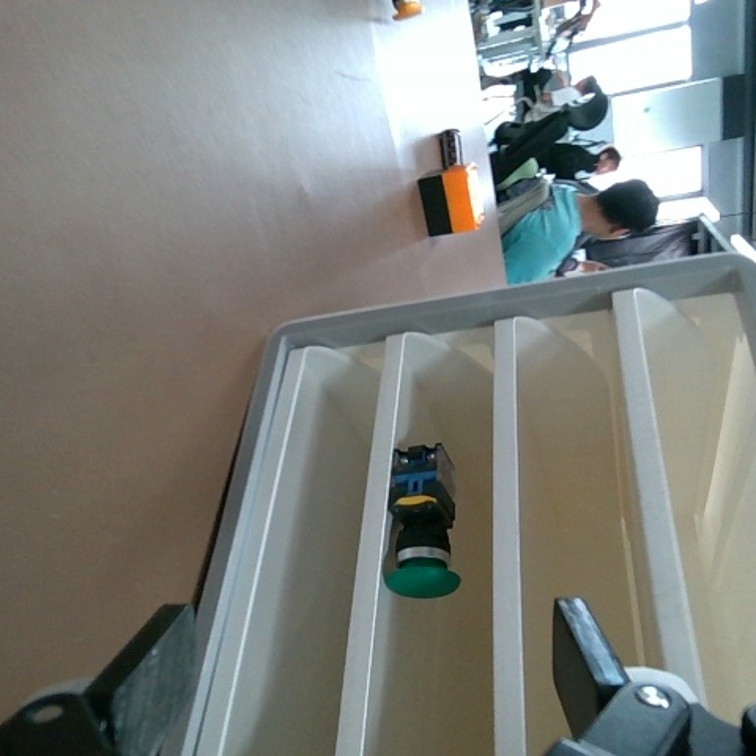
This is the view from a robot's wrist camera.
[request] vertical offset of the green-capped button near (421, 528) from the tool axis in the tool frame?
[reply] Down 2.6 centimetres.
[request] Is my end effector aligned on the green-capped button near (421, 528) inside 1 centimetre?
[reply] No.
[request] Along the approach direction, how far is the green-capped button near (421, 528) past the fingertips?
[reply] ~15.3 centimetres.
